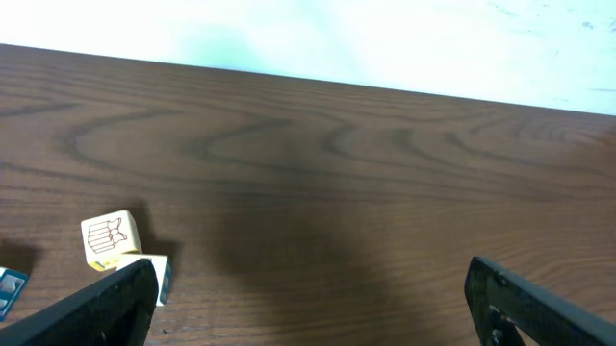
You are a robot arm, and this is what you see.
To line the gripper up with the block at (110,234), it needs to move 5.3 inches to the left.
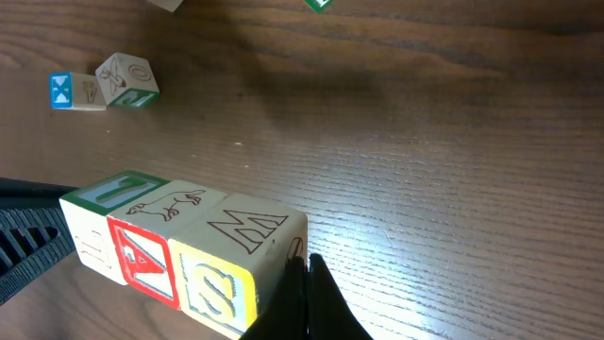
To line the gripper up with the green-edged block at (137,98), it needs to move 5.2 inches to the left.
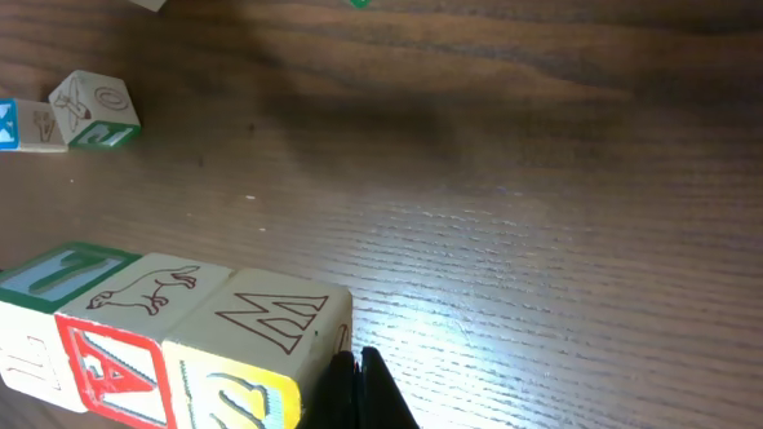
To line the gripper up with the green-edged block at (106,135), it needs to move 5.4 inches to the left.
